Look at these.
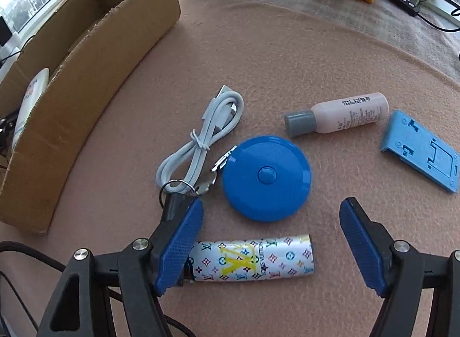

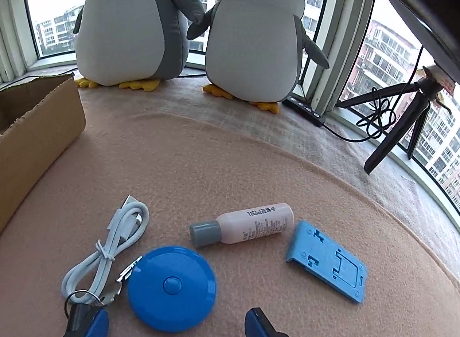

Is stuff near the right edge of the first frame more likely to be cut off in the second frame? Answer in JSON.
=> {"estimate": "no"}
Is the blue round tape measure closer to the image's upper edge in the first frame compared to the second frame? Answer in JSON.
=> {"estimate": "yes"}
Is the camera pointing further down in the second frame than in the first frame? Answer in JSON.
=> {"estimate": "no"}
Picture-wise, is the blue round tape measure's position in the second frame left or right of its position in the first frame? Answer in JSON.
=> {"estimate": "left"}
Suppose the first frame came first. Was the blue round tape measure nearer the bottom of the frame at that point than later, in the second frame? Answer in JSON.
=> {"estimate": "no"}
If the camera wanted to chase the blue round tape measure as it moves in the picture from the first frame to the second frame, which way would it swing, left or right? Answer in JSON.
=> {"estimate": "left"}
